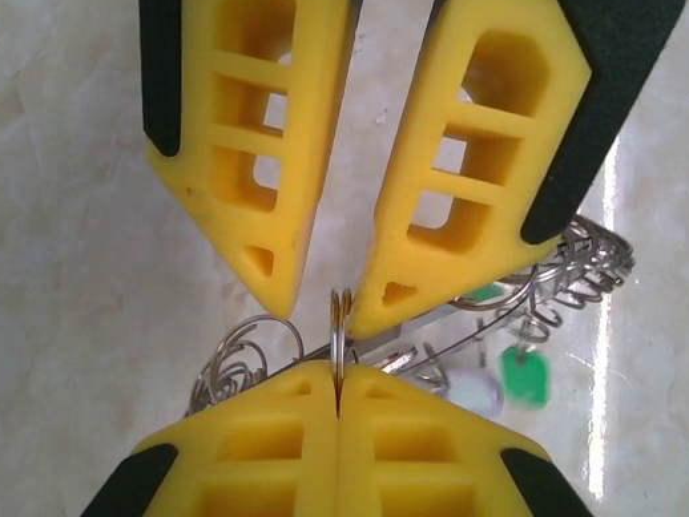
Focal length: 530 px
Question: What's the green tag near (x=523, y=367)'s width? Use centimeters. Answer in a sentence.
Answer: A gripper closing on the green tag near (x=523, y=367) needs an opening of about 3 centimetres.

